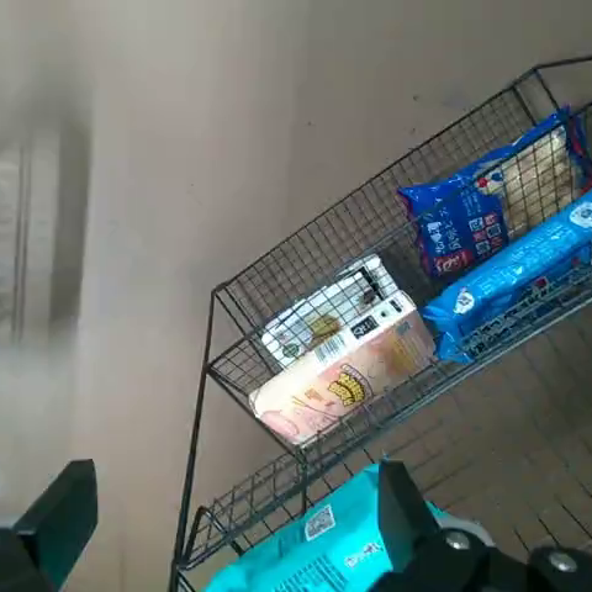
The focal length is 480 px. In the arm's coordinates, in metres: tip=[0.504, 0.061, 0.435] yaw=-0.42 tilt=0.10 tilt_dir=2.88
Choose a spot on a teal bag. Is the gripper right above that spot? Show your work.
Teal bag: at (341, 532)
Where the gripper would land: (294, 296)
Offset right in the image ≈ 0.036 m
Offset up in the image ≈ -0.055 m
Image right, in the arm's axes = (cos(yaw), sin(yaw)) = (cos(-0.42), sin(-0.42)) = (0.913, -0.408)
Image up, in the arm's axes = (-sin(yaw), cos(yaw)) = (0.408, 0.913)
Move = offset right * image right + offset up * image up = 0.036 * (0.913, -0.408) + (-0.055) * (0.408, 0.913) = (0.010, -0.065) m
Target = tip + move = (0.504, 0.061) + (0.010, -0.065) = (0.514, -0.004) m
Length of the move = sqrt(0.010^2 + (-0.065)^2) = 0.066 m
Lined up (within 0.02 m)? 0.066 >= 0.02, so no
